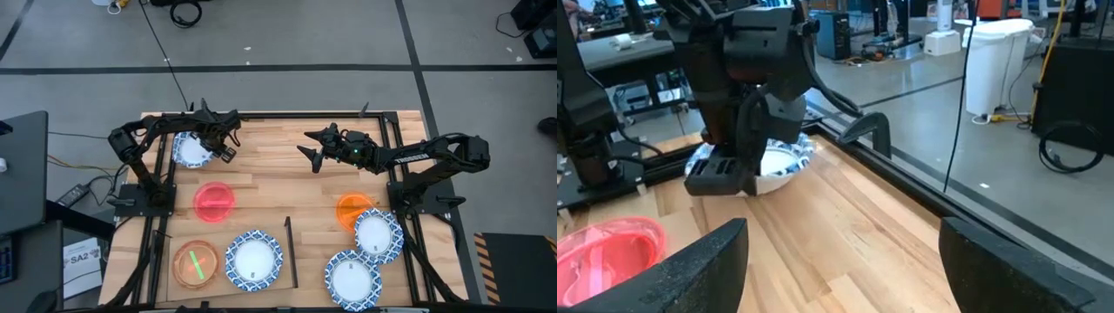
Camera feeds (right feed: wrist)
| the translucent red plate @ (591, 258) lateral side relative to the gripper | left |
| remaining gripper advance to the translucent red plate @ (591, 258) | 26.3 centimeters |
| Tool tip up/down in camera frame to the translucent red plate @ (591, 258) | down |
